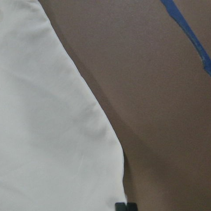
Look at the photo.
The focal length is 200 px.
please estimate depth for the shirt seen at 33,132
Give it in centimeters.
Looks like 23.6 cm.

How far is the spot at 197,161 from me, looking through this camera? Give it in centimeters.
18.4 cm, roughly.

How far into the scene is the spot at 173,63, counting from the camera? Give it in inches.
The camera is 7.9 in from the spot at 173,63.

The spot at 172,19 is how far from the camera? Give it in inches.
I'd estimate 8.0 in.

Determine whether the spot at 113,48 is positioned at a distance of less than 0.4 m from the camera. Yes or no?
yes

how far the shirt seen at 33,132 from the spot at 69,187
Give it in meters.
I'd say 0.075 m.

